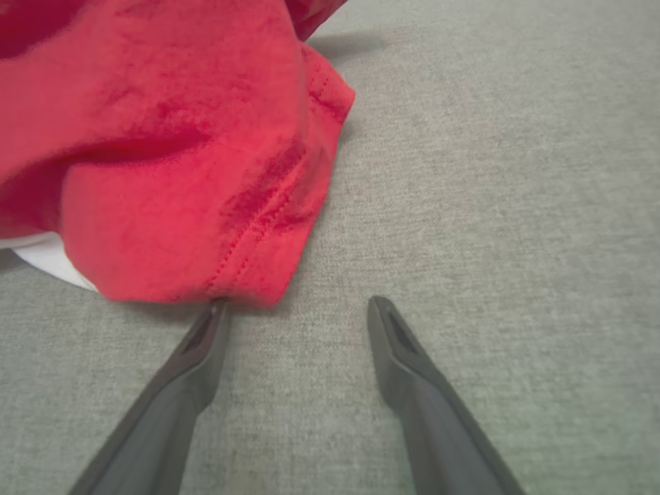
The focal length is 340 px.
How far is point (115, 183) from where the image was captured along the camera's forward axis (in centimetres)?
10.1

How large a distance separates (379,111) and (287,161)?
6.6cm

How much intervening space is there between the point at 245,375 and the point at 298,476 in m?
0.029

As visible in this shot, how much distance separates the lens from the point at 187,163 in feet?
0.342

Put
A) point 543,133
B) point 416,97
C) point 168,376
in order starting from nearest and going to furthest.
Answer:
point 168,376
point 543,133
point 416,97

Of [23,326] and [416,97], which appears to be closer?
[23,326]

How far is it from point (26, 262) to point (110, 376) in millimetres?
75

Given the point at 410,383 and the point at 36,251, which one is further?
the point at 36,251

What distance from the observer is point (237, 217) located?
0.096 metres

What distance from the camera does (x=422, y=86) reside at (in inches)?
6.15

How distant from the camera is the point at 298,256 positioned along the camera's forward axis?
10.2 centimetres

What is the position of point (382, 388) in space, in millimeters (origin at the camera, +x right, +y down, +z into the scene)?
(13, 35, 83)

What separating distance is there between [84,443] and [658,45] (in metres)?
0.260

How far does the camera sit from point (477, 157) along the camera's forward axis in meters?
0.128

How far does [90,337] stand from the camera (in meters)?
0.104

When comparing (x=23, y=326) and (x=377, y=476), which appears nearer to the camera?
(x=377, y=476)

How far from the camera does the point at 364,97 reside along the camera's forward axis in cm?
15.7

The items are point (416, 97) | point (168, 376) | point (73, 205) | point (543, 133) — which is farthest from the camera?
point (416, 97)

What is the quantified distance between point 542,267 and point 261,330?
0.082 m

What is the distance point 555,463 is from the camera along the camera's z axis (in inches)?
2.93

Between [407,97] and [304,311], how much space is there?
0.345 ft

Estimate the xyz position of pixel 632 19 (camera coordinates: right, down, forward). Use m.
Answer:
(0.141, -0.106, 0.173)

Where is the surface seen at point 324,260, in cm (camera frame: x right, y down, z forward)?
(-0.2, 0.4, 11.0)
